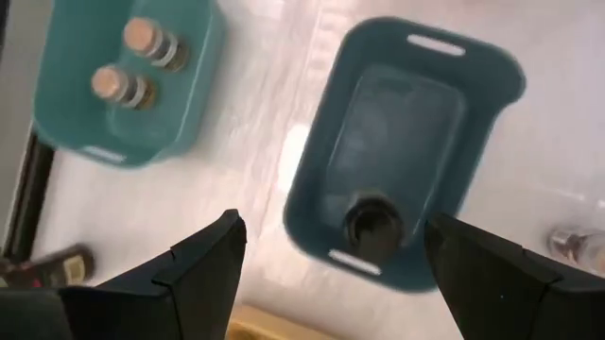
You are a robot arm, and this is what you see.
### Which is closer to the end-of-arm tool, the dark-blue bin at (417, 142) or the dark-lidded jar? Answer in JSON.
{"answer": "dark-lidded jar"}

